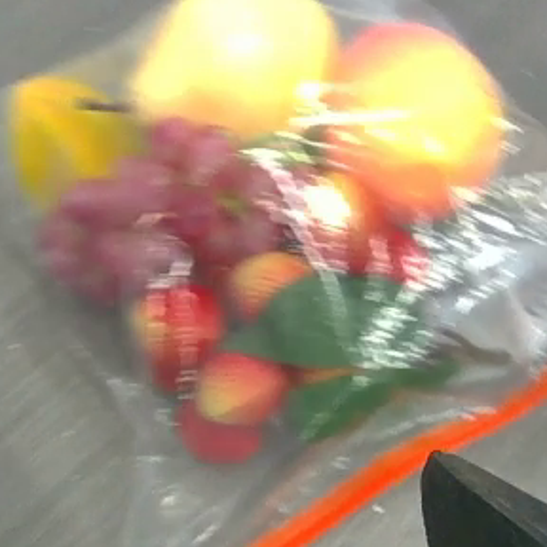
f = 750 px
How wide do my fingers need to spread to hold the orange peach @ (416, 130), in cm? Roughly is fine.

Approximately 8 cm.

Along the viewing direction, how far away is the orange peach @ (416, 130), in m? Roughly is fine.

Approximately 0.28 m.

